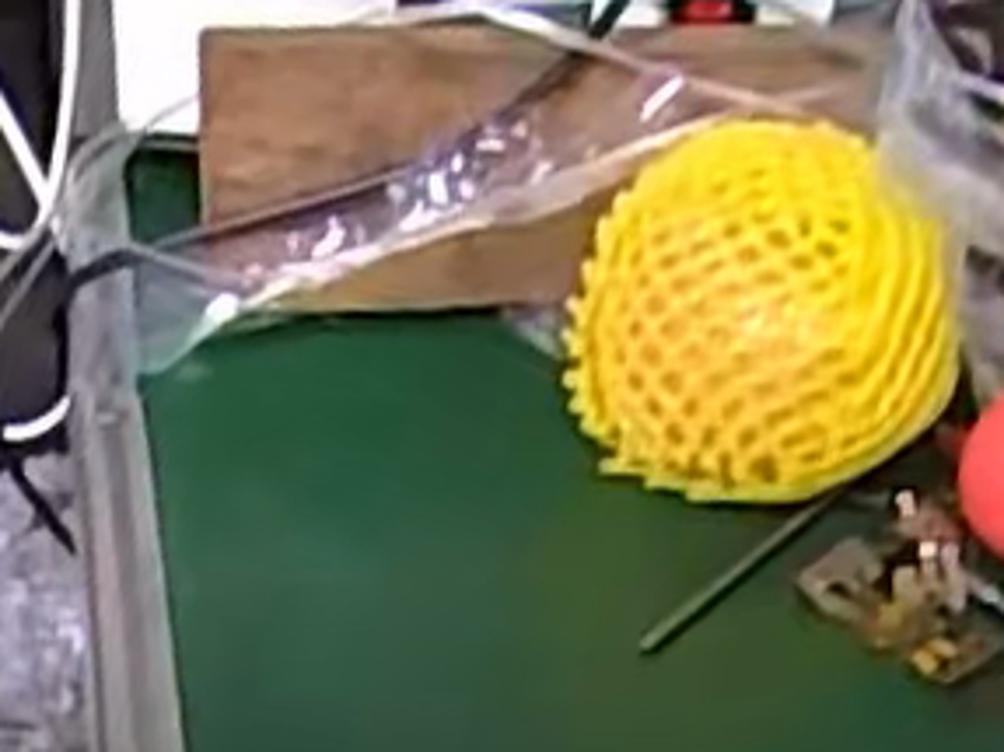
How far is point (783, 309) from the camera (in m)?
0.544
